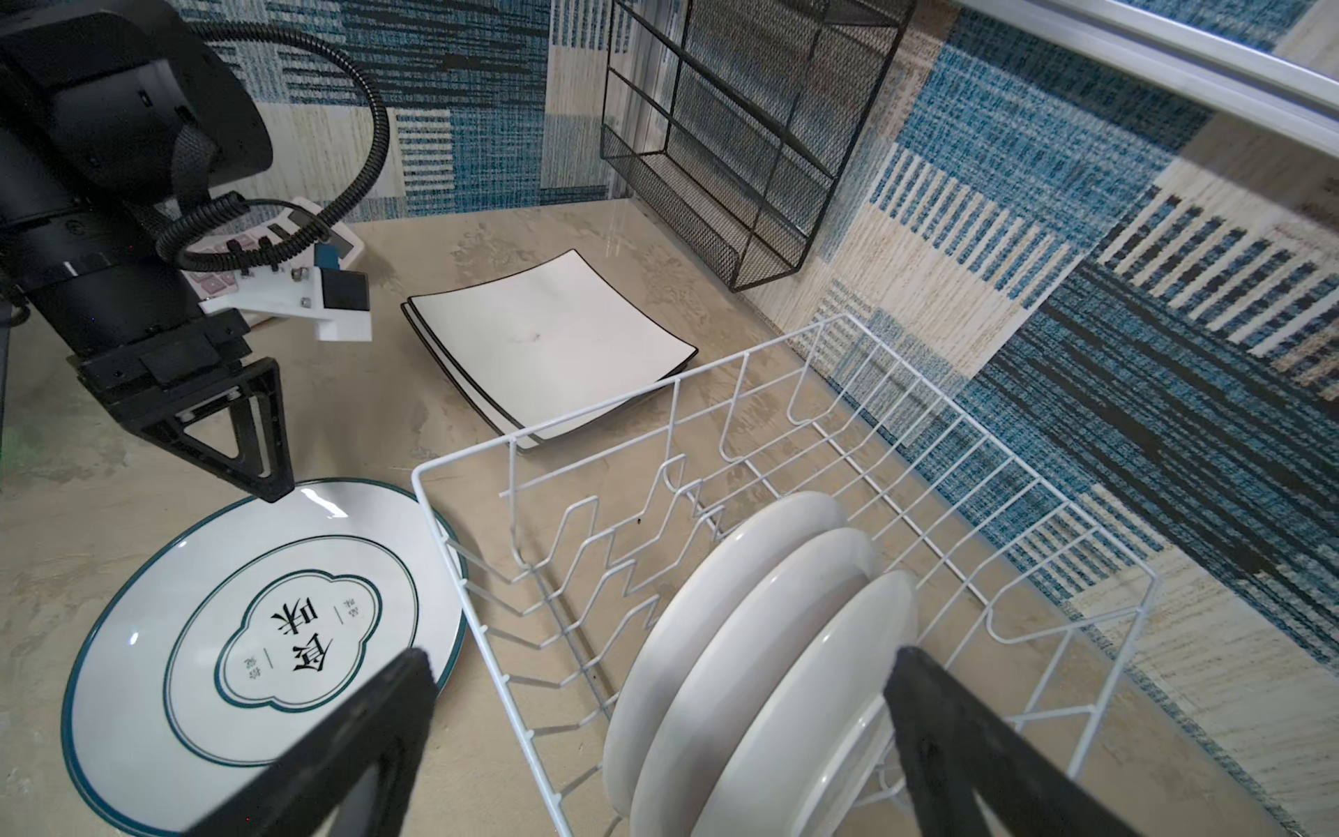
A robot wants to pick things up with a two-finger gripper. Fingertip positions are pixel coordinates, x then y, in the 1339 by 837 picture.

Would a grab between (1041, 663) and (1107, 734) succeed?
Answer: Yes

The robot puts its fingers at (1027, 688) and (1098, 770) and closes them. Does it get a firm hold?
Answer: Yes

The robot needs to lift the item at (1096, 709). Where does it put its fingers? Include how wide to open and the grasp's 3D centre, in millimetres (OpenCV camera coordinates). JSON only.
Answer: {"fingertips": [[1033, 691], [1095, 755]], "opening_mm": 40, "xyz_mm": [250, 181, 293]}

